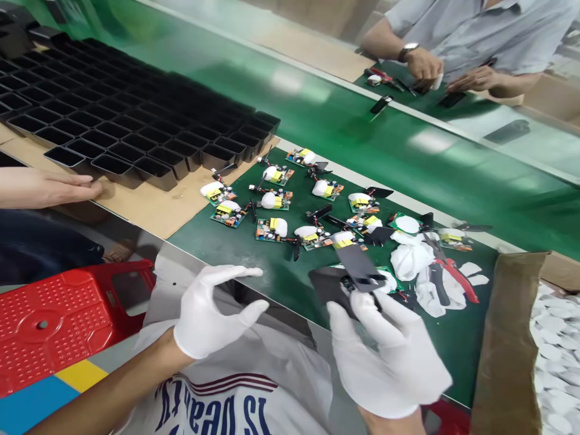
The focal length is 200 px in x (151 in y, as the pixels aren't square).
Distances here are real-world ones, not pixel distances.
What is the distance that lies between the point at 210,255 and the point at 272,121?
36.2cm

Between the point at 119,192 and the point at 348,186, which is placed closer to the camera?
the point at 119,192

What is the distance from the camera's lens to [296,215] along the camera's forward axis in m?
0.39

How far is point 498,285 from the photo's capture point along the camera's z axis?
0.45 metres

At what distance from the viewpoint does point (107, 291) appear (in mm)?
473

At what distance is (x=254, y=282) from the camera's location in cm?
31.0

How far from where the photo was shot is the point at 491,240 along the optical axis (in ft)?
1.76

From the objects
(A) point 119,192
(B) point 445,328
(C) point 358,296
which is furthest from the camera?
(B) point 445,328

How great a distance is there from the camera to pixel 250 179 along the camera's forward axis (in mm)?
385

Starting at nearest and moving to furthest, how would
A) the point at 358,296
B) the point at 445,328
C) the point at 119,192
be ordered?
1. the point at 358,296
2. the point at 119,192
3. the point at 445,328

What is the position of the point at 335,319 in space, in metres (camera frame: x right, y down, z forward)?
(0.041, 0.130, 0.210)

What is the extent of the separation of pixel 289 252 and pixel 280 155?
0.27 meters

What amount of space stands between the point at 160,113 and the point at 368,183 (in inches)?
17.73

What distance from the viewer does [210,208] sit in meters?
0.33

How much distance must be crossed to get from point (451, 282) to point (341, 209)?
25.6 cm

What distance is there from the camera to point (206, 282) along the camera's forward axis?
218 millimetres

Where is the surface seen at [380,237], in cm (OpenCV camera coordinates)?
(15.0, 4.6, 39.1)

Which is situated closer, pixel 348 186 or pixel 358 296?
pixel 358 296

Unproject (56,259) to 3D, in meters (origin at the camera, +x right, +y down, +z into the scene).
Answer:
(-0.603, 0.147, 0.406)

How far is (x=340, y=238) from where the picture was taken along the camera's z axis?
36.9 centimetres

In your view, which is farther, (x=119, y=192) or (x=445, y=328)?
(x=445, y=328)

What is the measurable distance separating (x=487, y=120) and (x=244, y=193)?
1.04 metres

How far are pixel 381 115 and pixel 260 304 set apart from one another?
4.558ft
